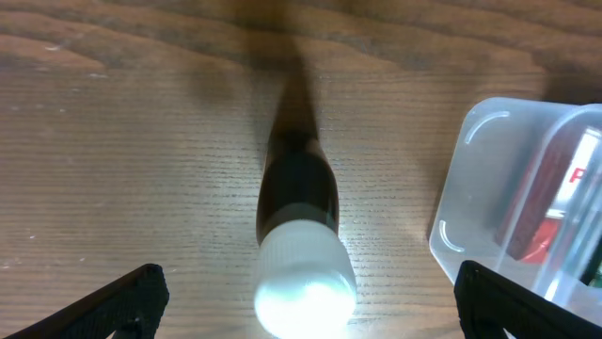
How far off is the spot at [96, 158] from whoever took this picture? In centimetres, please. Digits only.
17.7
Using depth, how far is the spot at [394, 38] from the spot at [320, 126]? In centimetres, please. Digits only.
6.3
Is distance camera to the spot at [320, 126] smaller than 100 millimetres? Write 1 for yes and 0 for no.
0
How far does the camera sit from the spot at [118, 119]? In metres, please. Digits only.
0.171
